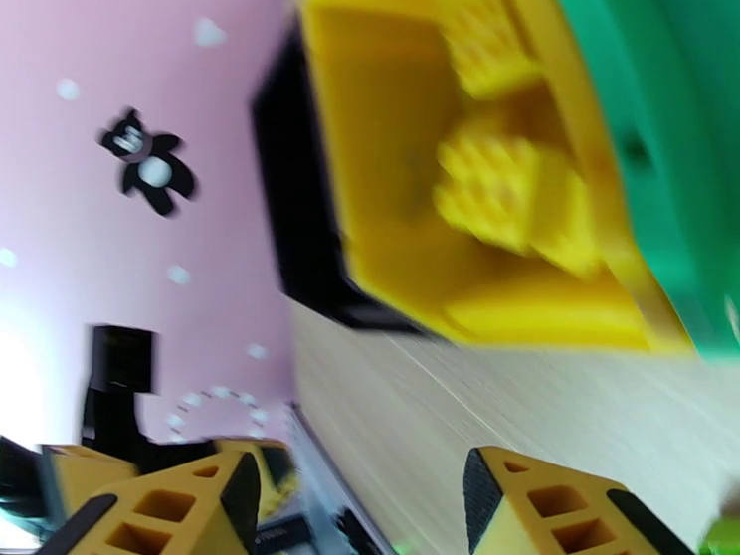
To be level with the small yellow studded brick at (492, 65), the gripper must still advance 94 millimeters.
With respect to the gripper tips, the lateral displacement of the small yellow studded brick at (492, 65) is 47 millimeters to the right.
